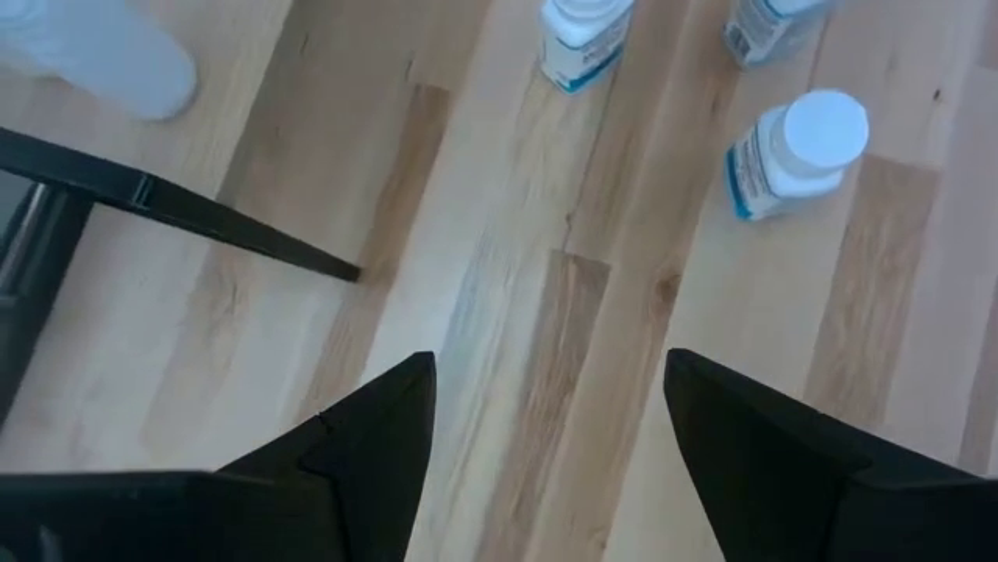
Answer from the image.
If the goal is to get the cap seen at (x=827, y=125) farther from the photo's vertical midline, should I tap its right or left side? Answer: left
If you covered the half of the photo that does show the small pale-capped medicine bottle seen at (x=788, y=161), which half would stay visible, right or left? Answer: left
To slide the small pale-capped medicine bottle seen at (x=788, y=161) away from the centre of the photo, which side of it should you push on, left or right? Answer: left
